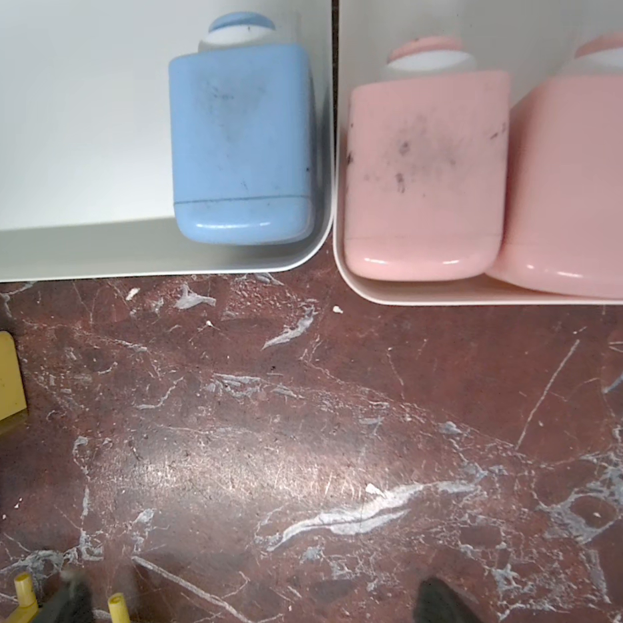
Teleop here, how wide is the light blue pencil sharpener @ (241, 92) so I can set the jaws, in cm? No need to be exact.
5 cm
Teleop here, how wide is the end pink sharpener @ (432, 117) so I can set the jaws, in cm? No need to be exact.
5 cm
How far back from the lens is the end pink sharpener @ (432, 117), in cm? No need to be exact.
15 cm
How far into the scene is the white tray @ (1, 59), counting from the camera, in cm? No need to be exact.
26 cm
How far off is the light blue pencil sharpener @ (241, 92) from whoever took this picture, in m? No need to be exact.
0.16 m
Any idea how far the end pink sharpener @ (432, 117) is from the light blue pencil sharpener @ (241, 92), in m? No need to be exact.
0.07 m
